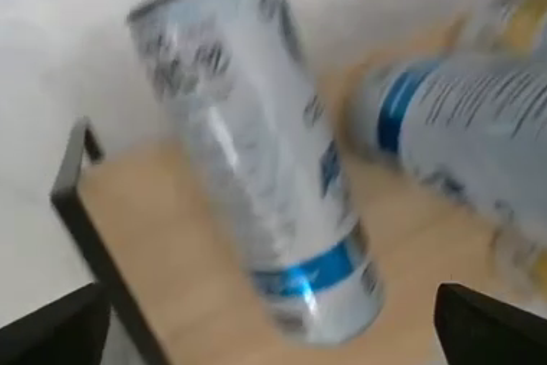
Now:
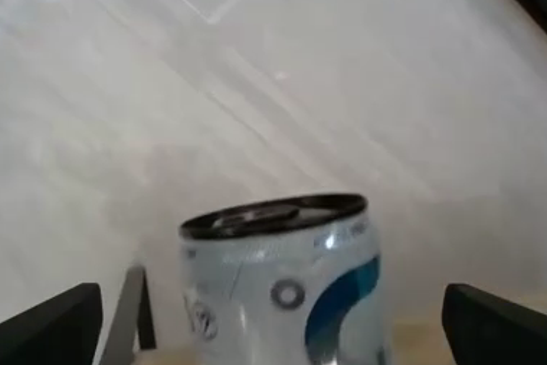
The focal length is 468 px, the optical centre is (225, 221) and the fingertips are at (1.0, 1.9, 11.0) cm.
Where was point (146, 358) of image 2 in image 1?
[96, 169]
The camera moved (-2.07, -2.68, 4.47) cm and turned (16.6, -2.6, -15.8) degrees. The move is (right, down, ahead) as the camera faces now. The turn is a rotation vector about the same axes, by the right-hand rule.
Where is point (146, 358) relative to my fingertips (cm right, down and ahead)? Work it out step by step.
Match in image 1: (96, 169)
Lens distortion: small
With the camera's turn undone = (96, 169) rotated by (-16.6, 2.6, 15.8) degrees = (119, 274)
Disparity in y = 274 - 358 = -84 px
Pixels from centre = 274 - 221 = 53 px
Depth = (focal length * move down - pixels from centre * move ahead) / disparity = (468 * (-2.68) - 53 * 4.47) / (-84) = (-1254.24 - 236.91) / (-84) = -1491.15 / (-84) = 17.8 cm
Right of the camera = (x - centre x) * depth / focal length = (146 - 225) * 17.8 / 468 = -3.0 cm
Down from the camera = (y - centre y) * depth / focal length = (358 - 221) * 17.8 / 468 = 5.2 cm
Offset = (right, down, depth) - fingertips = (-3.0, 5.2, 17.8) - (1.0, 1.9, 11.0) = (-4.0, 3.3, 6.8) cm
Would the fingertips close on that exact spot? no
